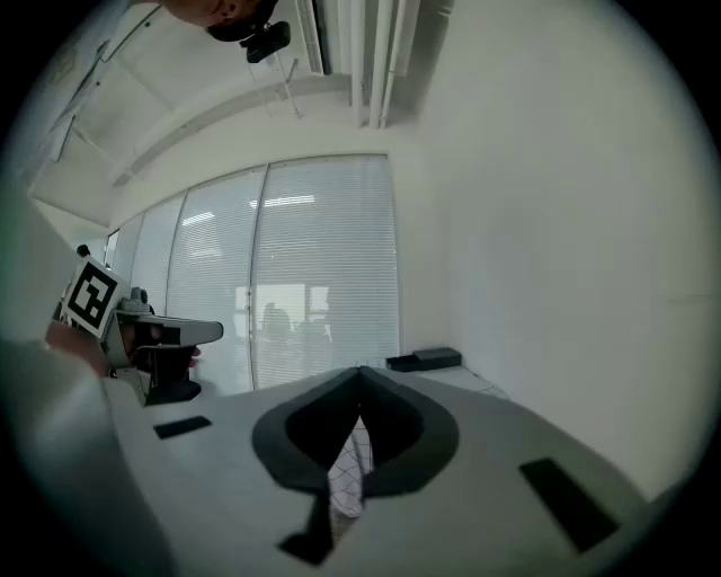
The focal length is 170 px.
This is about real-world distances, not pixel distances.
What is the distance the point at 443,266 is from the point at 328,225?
0.835 meters

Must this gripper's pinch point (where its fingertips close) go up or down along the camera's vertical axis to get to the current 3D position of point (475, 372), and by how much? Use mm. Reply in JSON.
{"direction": "down", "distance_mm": 361}

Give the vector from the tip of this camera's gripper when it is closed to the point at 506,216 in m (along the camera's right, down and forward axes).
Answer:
(0.557, -0.318, 0.397)

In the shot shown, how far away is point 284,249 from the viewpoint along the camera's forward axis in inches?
44.61

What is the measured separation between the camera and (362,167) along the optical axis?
47.44 inches

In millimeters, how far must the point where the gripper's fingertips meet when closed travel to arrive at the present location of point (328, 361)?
1079

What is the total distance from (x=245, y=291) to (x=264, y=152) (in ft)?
4.274

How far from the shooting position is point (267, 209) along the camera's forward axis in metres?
1.162

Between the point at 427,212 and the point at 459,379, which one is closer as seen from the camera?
the point at 459,379

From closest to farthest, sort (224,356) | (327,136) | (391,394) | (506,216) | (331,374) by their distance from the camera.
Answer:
(391,394) < (331,374) < (506,216) < (224,356) < (327,136)

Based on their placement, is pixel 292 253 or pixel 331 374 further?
pixel 292 253

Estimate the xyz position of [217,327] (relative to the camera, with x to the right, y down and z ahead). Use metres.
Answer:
(-0.175, 0.050, 0.170)

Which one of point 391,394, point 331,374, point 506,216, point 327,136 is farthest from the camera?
point 327,136

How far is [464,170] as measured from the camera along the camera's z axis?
0.706m

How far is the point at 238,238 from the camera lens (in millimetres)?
1132

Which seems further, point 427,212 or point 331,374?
point 427,212

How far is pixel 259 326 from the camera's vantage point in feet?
3.540

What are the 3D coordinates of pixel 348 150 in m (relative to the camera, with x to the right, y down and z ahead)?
(-0.105, -1.142, 1.203)

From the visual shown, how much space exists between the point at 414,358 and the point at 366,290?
51.7 centimetres

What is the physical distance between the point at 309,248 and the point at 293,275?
21.6 cm

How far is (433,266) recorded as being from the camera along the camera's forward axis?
1094 mm

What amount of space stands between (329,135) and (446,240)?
4.502 feet

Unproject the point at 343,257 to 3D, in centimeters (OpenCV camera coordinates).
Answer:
(-12.3, -19.7, 113.6)

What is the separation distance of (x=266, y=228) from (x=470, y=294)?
1.399 m

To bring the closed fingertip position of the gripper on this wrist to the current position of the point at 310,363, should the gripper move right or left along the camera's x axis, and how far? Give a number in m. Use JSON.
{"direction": "left", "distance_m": 0.335}

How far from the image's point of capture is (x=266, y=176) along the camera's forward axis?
1.189 meters

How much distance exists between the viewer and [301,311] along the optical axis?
109.8cm
